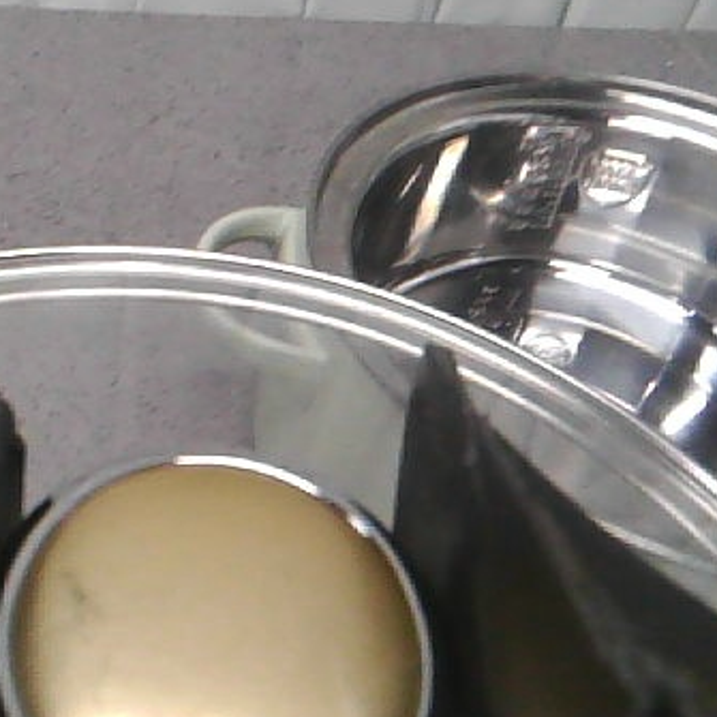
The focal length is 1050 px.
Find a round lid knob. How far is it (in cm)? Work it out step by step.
Location: (204, 613)
Edges: (1, 627), (424, 627)
Apparent size = 424 − 1 = 423 px
Physical size ≈ 3.9 cm
Distance from the camera = focal length × physical size / apparent size = 1050 × 3.9 / 423 = 9.7 cm
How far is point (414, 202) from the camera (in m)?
0.409
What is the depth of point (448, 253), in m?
0.437
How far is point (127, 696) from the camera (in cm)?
8.9
